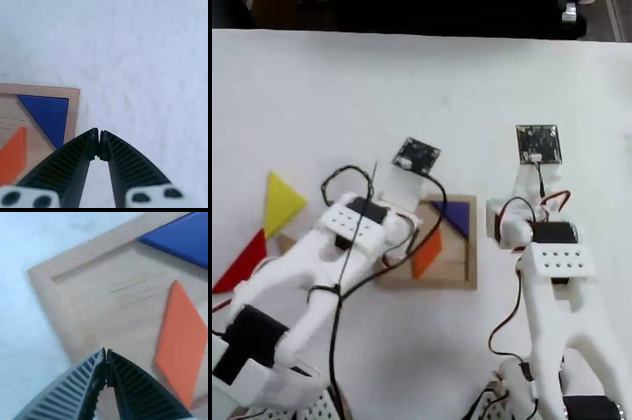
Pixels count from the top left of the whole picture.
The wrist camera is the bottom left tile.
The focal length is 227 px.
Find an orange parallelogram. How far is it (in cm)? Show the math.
Position in the image: (180, 340)
Edge pixels: (157, 339), (205, 350)
Size in pixels = sqrt((205 - 157)**2 + (350 - 339)**2) = 49 px
Actual size ~ 2.9 cm
Distance = focal length * actual size / size in pixels = 227 * 2.9 / 49 = 13.4 cm
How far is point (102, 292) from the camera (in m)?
0.130
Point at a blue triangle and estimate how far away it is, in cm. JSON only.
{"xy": [201, 238], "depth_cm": 12.0}
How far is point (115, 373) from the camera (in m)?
0.107
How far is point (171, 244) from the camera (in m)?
0.121
